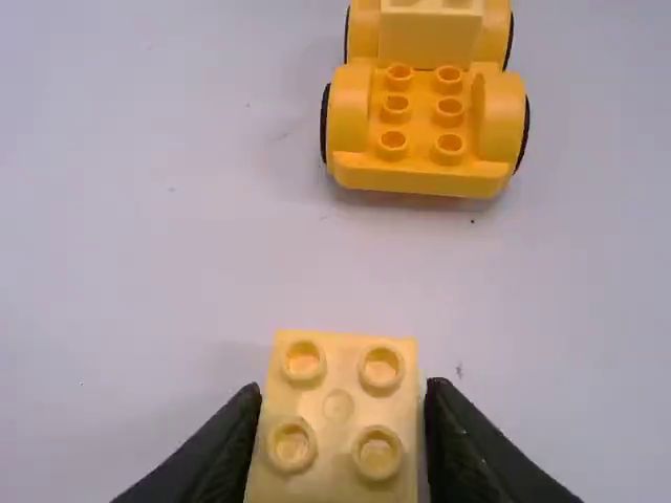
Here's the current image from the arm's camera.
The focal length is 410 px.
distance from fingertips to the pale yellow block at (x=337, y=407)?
18 millimeters away.
